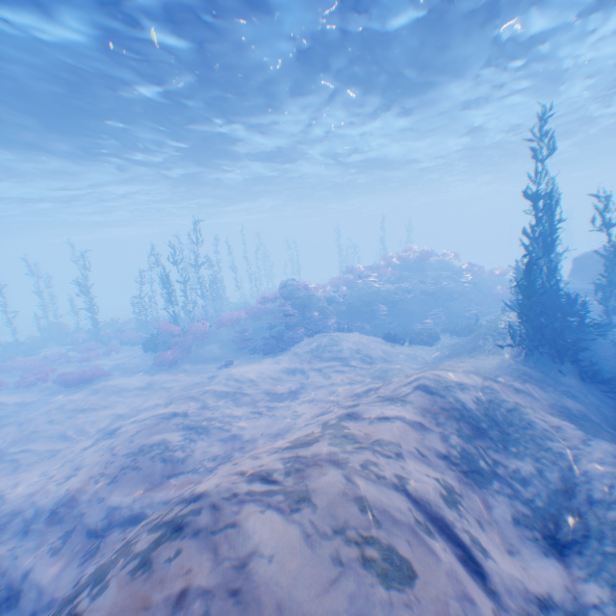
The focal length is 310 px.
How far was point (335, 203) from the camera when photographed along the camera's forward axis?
53094mm

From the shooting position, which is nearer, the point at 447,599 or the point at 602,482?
the point at 447,599

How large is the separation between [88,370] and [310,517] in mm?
18045

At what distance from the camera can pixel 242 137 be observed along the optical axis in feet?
62.8

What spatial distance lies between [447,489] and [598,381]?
282 inches

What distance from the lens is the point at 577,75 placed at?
15961 mm

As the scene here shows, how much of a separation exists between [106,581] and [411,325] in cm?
1723

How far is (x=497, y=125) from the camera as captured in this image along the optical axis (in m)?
22.3

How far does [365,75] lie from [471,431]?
1509 centimetres

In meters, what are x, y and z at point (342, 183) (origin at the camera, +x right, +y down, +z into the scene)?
(4.07, -14.83, 36.66)

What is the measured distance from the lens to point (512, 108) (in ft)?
63.6

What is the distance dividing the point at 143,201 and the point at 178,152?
56.0ft

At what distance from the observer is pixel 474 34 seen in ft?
38.3

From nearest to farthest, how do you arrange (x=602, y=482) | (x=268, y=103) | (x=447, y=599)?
(x=447, y=599) < (x=602, y=482) < (x=268, y=103)

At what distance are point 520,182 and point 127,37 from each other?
61.2 m

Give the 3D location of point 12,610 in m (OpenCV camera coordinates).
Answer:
(-4.16, 4.27, 4.34)

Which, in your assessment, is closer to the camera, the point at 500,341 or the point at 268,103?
the point at 500,341

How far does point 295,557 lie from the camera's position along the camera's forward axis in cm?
233

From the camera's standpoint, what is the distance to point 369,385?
883cm

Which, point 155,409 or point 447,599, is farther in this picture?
point 155,409

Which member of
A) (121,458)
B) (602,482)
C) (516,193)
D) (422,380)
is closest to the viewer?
(602,482)

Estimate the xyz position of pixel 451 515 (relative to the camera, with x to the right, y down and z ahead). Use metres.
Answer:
(1.65, 2.38, 3.54)

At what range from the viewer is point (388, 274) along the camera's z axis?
72.5ft
